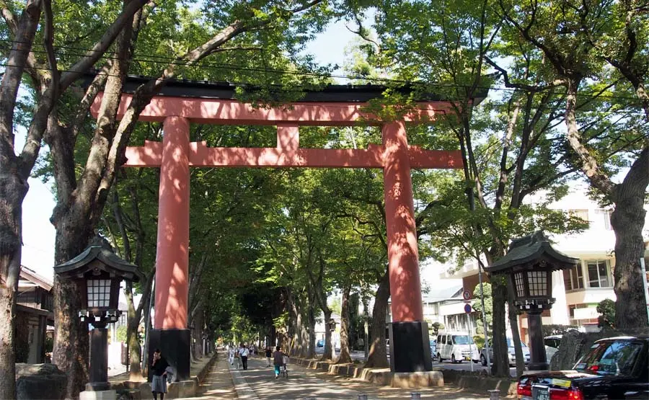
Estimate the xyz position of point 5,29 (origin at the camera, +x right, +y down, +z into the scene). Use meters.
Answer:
(-8.28, -4.42, 14.17)

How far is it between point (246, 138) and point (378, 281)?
9.96 metres

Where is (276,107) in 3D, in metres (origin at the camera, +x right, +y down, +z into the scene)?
(-1.21, -2.36, 13.82)

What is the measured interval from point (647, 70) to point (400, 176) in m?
7.74

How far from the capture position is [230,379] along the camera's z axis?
84.9 ft

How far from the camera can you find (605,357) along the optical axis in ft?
26.1

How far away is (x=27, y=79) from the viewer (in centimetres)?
1695

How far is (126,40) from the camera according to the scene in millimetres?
11203

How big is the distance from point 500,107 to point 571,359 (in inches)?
351

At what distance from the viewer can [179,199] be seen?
55.5ft

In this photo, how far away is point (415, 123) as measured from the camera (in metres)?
18.0

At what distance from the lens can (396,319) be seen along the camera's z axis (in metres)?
17.2

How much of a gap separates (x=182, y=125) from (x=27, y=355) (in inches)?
660

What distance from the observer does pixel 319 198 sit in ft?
71.1

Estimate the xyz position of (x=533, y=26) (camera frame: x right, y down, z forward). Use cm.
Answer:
(505, -421, 1321)

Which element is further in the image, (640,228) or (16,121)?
(16,121)

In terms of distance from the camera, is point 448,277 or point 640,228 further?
point 448,277

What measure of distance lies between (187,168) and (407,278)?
7781mm

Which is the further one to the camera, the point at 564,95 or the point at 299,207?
the point at 299,207

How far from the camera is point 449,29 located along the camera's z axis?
1413cm

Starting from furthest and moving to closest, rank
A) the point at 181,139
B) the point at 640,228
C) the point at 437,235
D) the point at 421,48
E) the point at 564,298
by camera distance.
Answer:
the point at 564,298 → the point at 437,235 → the point at 181,139 → the point at 421,48 → the point at 640,228

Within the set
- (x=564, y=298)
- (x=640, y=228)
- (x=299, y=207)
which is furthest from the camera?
(x=564, y=298)

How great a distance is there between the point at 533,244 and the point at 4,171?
31.3 ft
